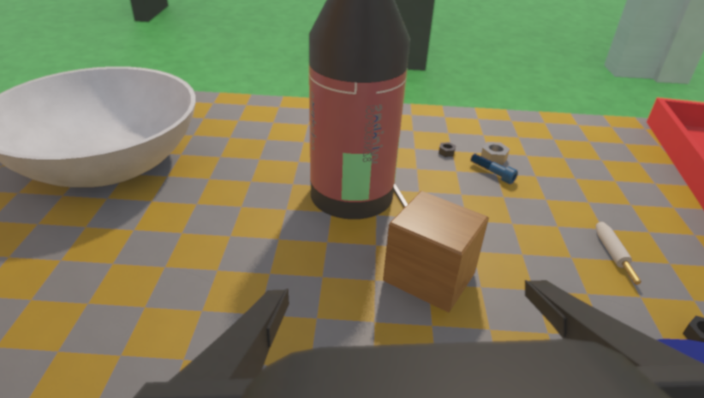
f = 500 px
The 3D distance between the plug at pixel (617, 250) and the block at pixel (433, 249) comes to 0.135 m.
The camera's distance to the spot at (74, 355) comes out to 0.248 m.
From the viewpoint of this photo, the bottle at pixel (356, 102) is 0.291 m away.
